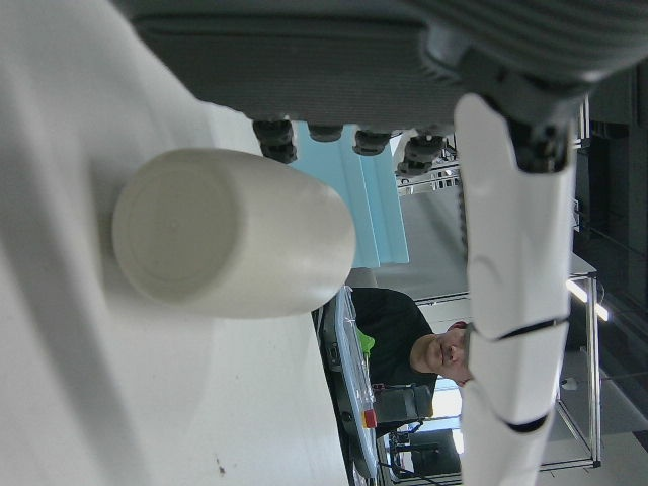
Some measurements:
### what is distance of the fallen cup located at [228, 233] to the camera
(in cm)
13.7

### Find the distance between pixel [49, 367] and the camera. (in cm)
12.9

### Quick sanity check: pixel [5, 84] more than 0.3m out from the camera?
No.

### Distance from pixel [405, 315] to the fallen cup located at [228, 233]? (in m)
1.436

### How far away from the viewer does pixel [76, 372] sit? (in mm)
139

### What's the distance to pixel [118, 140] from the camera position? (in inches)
7.3

